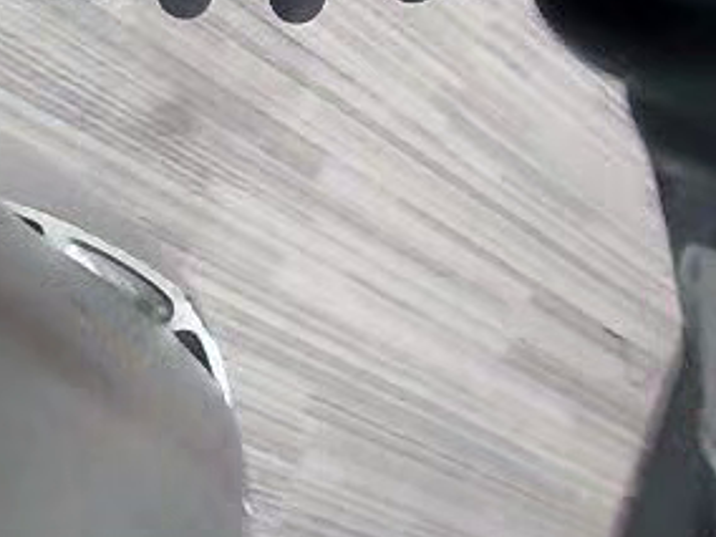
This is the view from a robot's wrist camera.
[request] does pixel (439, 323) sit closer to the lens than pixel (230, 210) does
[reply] no
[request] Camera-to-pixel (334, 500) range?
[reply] I'd estimate 77.3 centimetres.
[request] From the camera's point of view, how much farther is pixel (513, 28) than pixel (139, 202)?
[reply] 15.2 centimetres, approximately.
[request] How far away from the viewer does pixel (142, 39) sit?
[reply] I'd estimate 58.5 centimetres.
